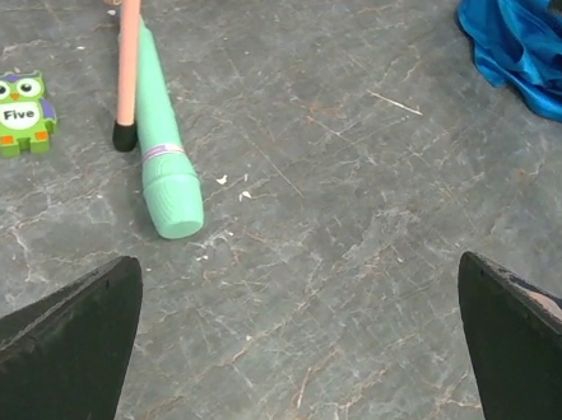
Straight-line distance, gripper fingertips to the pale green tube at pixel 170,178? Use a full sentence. Measured at the fingertips, my distance to the pale green tube at pixel 170,178 is 301 millimeters.
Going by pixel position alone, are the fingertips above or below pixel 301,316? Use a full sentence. In the photo, the fingertips are above pixel 301,316.
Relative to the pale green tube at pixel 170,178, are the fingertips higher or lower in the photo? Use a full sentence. The fingertips are lower in the photo.
